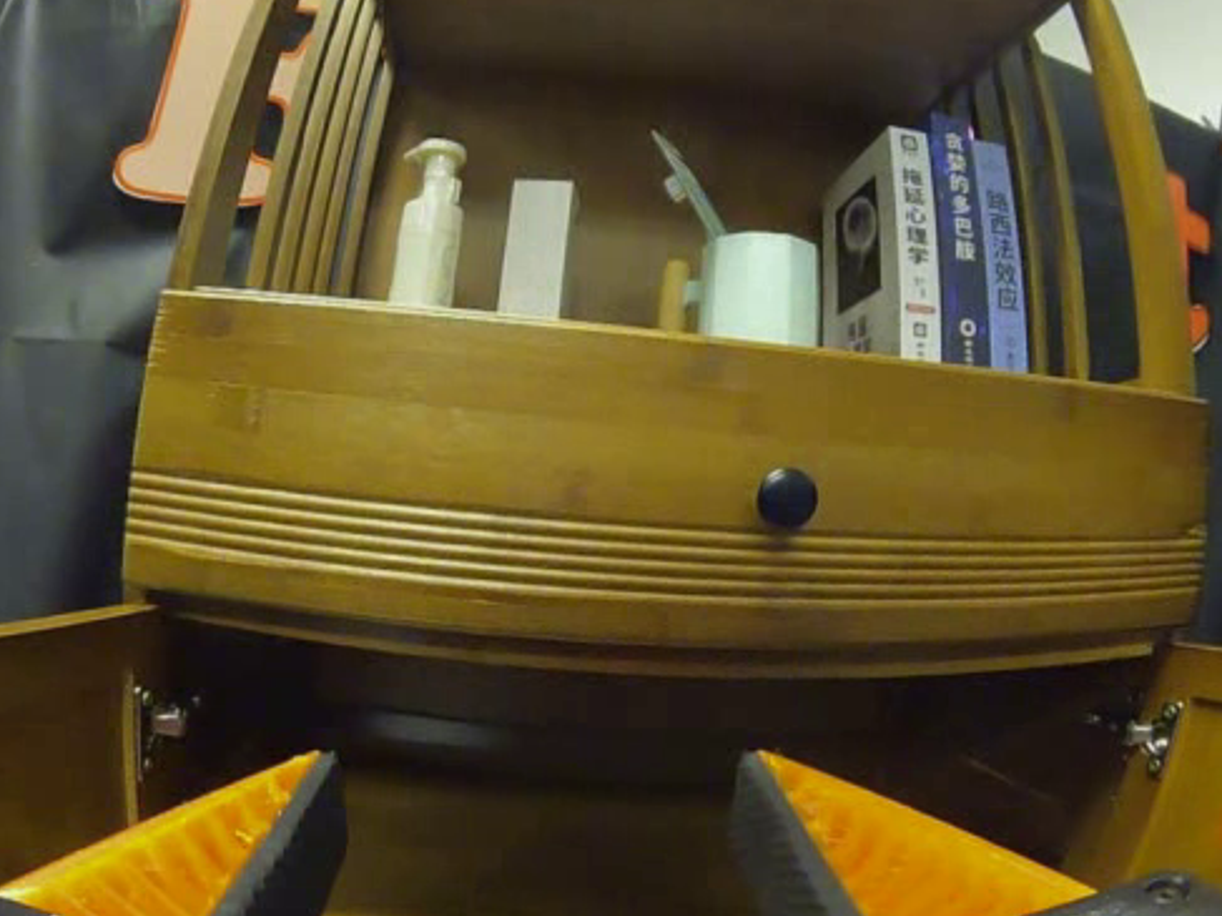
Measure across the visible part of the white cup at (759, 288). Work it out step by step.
Actual span ≈ 8.8 cm
Edges: (686, 288), (816, 288)
Apparent span = 816 − 686 = 130 px
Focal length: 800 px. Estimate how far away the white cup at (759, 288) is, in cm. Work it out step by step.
Distance from the camera = focal length × actual span / apparent span = 800 × 8.8 / 130 = 54.2 cm
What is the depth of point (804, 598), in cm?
32.0
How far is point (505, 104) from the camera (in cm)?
70.3
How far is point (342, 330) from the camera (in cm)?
32.1
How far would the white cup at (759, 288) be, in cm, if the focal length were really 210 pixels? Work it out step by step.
Distance from the camera = focal length × actual span / apparent span = 210 × 8.8 / 130 = 14.2 cm
